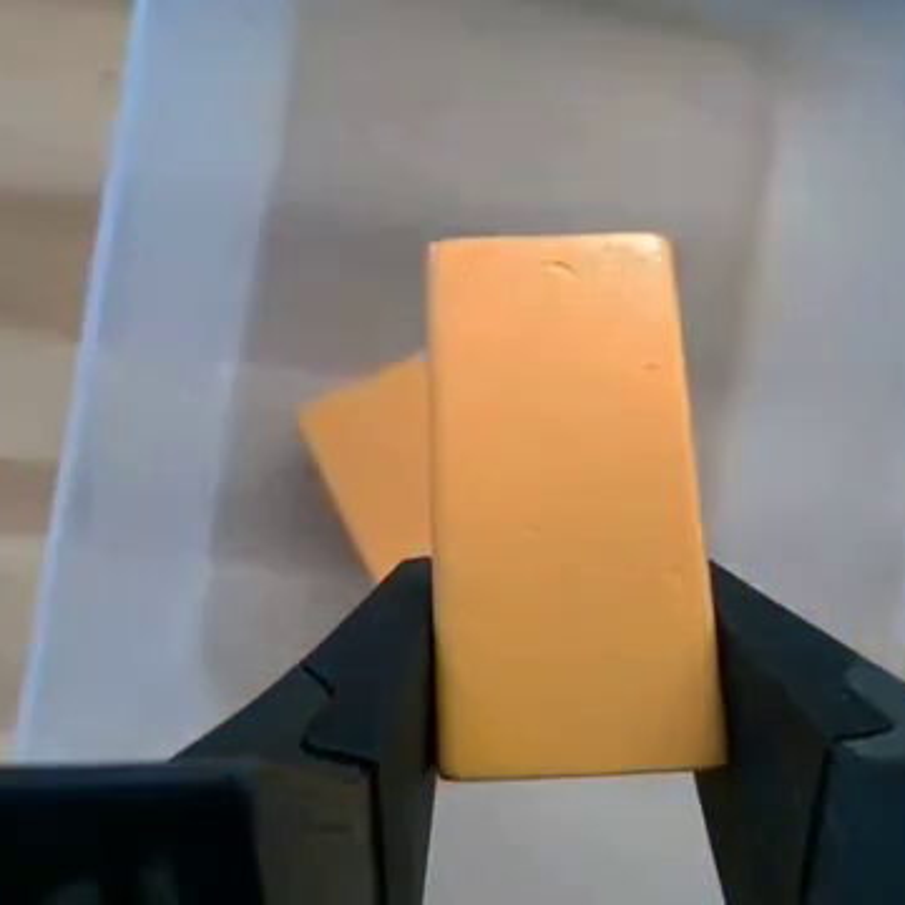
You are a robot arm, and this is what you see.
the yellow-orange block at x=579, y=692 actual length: 2 inches
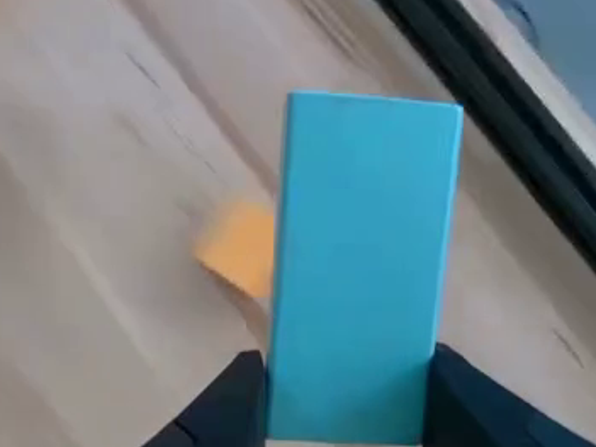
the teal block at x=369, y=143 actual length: 2 inches
